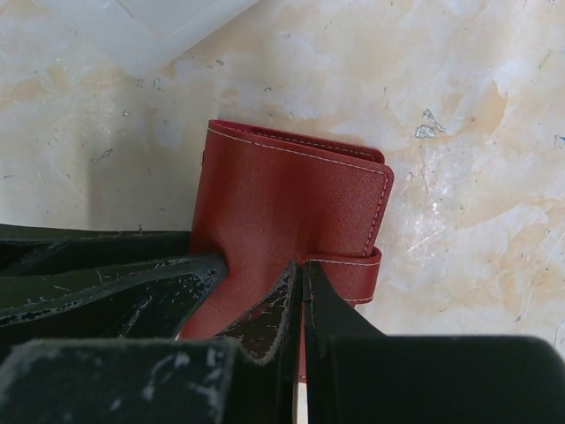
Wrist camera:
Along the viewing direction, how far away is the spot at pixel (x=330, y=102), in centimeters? The spot at pixel (x=330, y=102) appears at a camera distance of 15.8 centimeters.
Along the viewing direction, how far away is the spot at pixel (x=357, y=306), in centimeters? The spot at pixel (x=357, y=306) appears at a camera distance of 17.9 centimeters.
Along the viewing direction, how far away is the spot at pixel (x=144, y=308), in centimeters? The spot at pixel (x=144, y=308) appears at a camera distance of 13.5 centimeters.
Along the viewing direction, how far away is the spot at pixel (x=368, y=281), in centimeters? The spot at pixel (x=368, y=281) appears at a camera distance of 16.2 centimeters.
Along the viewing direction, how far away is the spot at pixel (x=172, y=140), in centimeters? The spot at pixel (x=172, y=140) appears at a camera distance of 16.9 centimeters.
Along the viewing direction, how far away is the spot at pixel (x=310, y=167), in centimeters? The spot at pixel (x=310, y=167) appears at a camera distance of 14.9 centimeters.
